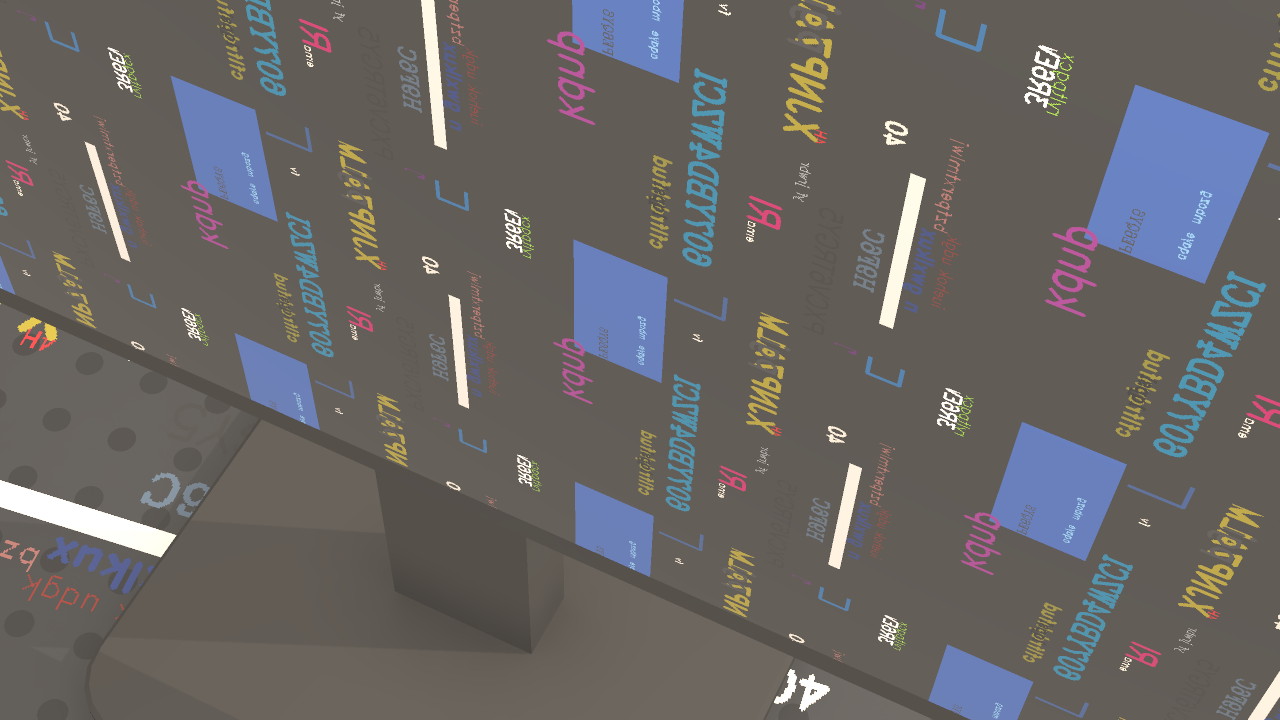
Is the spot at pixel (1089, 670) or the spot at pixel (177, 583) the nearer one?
the spot at pixel (1089, 670)
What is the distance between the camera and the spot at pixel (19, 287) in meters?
0.648 m
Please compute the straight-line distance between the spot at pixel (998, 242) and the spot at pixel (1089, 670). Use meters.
0.161 m
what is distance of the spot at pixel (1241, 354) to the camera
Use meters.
0.407 m
